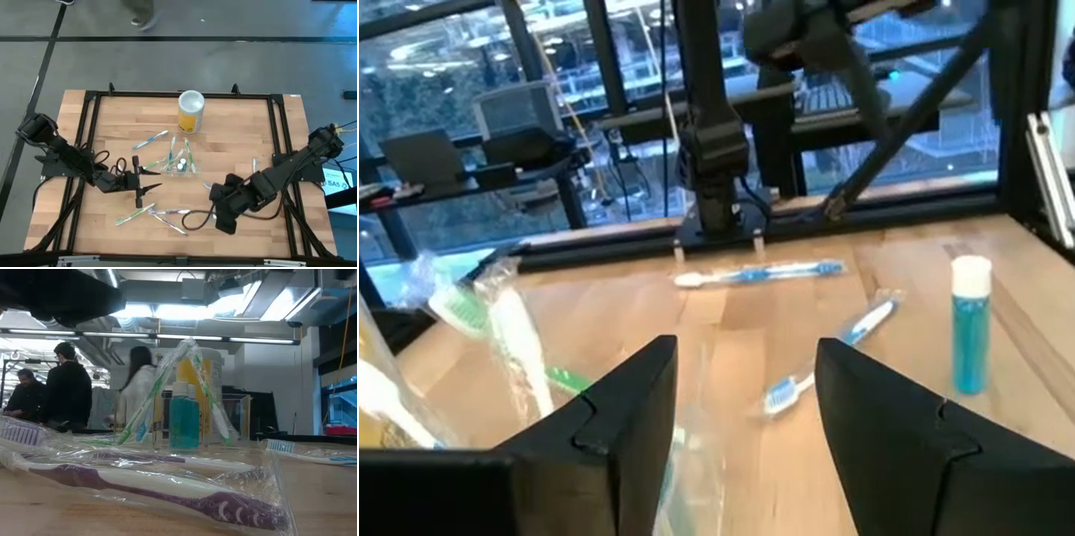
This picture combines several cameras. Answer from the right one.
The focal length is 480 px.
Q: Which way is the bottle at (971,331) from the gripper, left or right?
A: right
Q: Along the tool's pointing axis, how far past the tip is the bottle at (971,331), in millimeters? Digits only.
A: 182
